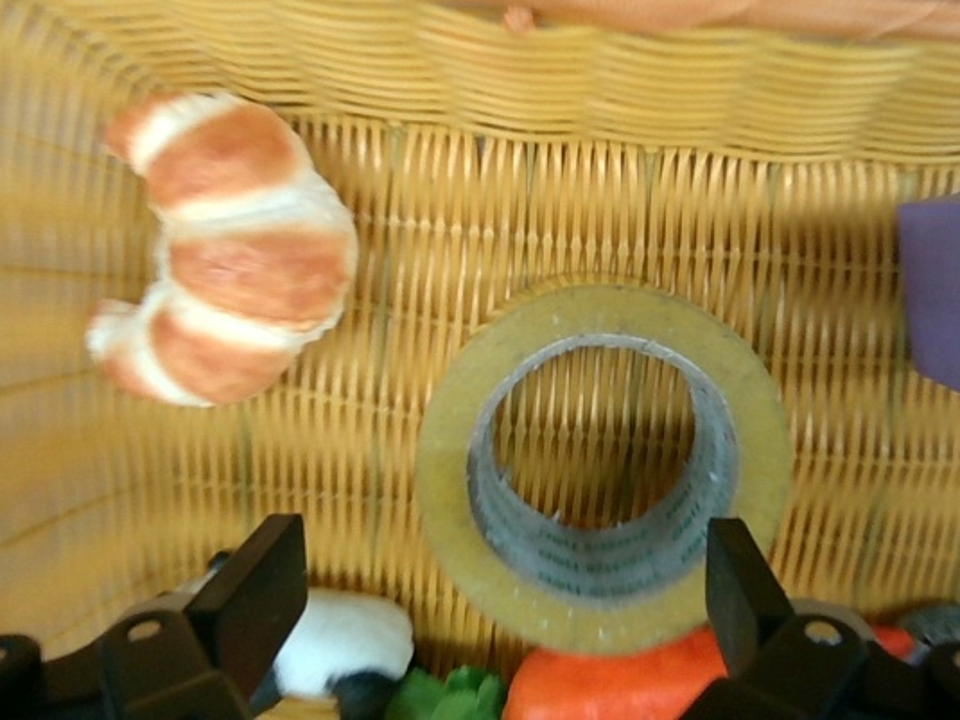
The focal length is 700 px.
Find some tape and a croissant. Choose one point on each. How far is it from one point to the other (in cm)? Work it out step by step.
Tape: pixel (618, 589), depth ≈ 21.7 cm
Croissant: pixel (259, 236), depth ≈ 19.9 cm
Offset in the image plane ≈ 15.1 cm
Depth offset = 21.7 - 19.9 = 1.8 cm
Straight-line distance = √(offset in the image plane² + depth offset²) = √(15.1² + 1.8²) = 15.2 cm
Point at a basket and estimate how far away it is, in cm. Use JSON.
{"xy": [521, 122], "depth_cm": 23.0}
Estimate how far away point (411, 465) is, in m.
0.253
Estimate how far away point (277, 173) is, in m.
0.205
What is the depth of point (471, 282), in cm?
24.7
